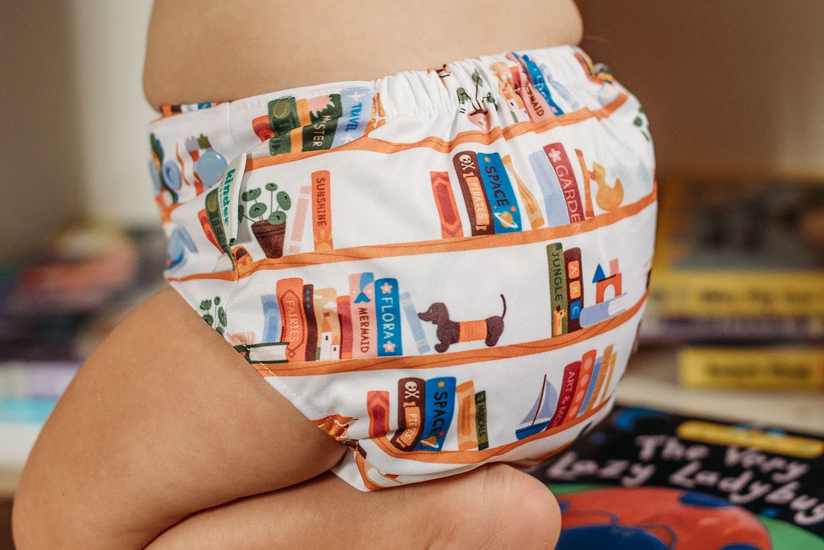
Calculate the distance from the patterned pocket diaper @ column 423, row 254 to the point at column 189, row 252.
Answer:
11.7 cm.
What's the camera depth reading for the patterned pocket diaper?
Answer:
68.0 cm.
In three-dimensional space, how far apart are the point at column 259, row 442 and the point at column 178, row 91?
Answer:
15.9 cm.
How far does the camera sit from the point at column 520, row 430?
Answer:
72.3 cm.
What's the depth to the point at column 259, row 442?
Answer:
70.6 cm.
